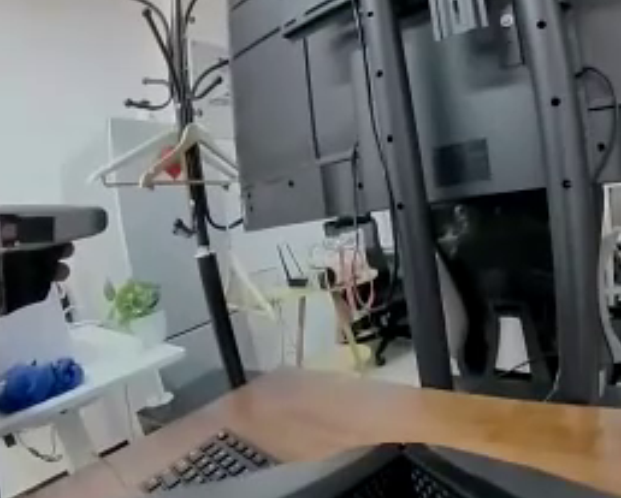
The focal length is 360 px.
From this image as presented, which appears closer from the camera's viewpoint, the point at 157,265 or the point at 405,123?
the point at 405,123

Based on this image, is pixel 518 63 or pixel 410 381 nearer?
pixel 518 63

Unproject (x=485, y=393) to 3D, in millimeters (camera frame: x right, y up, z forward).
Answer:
(443, -382, 821)

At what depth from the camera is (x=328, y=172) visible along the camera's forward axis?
0.68m

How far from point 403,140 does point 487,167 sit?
12.8 centimetres

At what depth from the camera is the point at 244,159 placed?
2.947ft

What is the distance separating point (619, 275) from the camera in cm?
222.8

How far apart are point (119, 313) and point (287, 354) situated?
4.358ft

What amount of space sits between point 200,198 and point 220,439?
62.9 cm

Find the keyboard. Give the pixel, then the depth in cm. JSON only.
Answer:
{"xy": [198, 460], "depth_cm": 38.4}

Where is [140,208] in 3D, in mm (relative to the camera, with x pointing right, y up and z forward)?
(-634, 154, 1367)

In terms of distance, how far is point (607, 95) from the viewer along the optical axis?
1.154 ft

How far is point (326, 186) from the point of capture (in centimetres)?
69.0

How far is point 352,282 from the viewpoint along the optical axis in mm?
1674

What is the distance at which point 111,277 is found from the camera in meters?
1.42

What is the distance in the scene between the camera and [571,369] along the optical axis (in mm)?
334

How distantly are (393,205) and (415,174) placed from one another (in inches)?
1.97

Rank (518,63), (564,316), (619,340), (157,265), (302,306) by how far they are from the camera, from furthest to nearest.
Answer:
(302,306), (157,265), (619,340), (518,63), (564,316)
